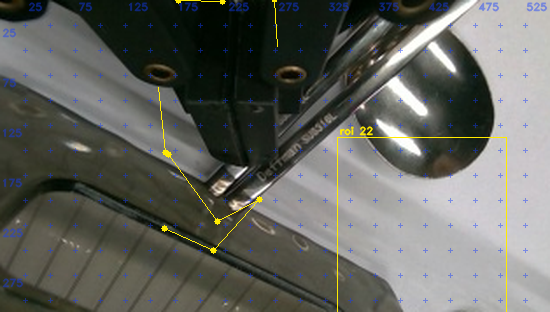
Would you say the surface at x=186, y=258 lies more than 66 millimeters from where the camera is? Yep.
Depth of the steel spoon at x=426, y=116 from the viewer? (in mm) 101
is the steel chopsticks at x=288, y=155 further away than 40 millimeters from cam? Yep.
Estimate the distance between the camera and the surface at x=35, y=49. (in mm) 100
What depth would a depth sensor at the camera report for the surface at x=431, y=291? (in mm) 146
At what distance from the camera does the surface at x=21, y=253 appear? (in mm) 122
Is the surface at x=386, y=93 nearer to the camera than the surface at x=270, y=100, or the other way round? surface at x=270, y=100
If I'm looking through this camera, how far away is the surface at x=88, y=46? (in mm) 102
